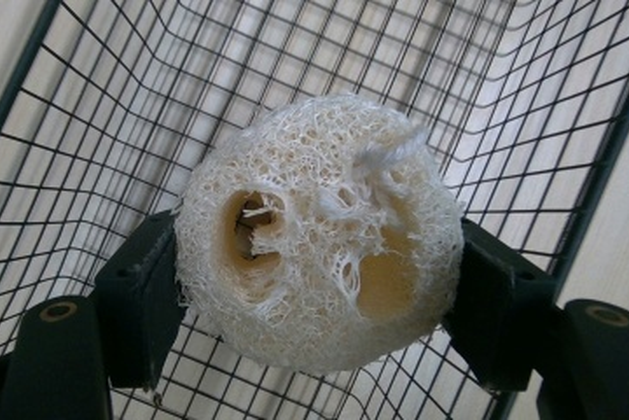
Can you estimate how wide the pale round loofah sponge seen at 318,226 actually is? 6.0 centimetres.
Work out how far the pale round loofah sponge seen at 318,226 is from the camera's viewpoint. 7.8 centimetres.
